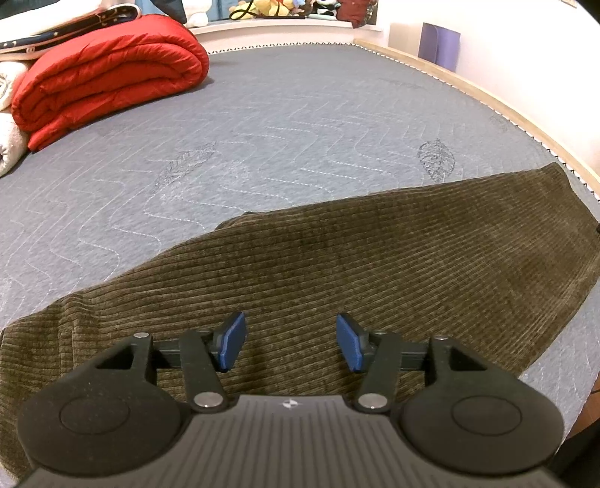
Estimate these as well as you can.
Q1. I'd like the distance from the camera to pixel column 479, row 79.
A1. about 90 cm

Q2. Estimate the real-world distance between pixel column 285, row 71 and pixel column 137, row 104.
A2. about 44 cm

Q3. Relative to the camera, is pixel column 285, row 71 nearer than pixel column 202, row 279? Reply YES or NO.
A3. NO

